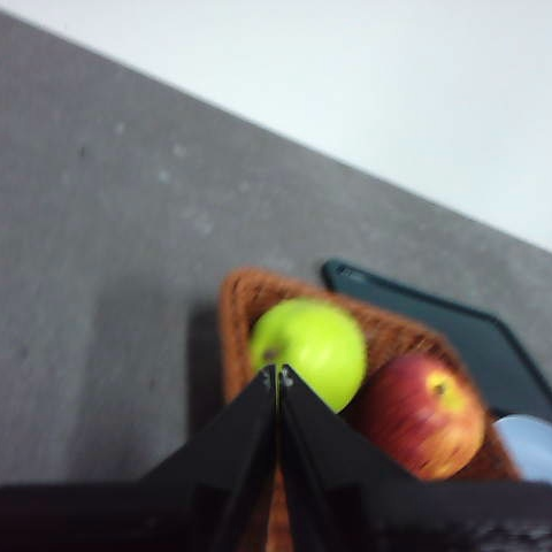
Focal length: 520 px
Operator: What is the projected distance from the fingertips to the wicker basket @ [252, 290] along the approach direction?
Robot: 209 mm
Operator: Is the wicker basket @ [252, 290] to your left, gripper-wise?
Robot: yes
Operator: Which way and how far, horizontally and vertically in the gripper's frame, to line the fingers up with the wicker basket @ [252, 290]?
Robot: left 18 mm; down 56 mm
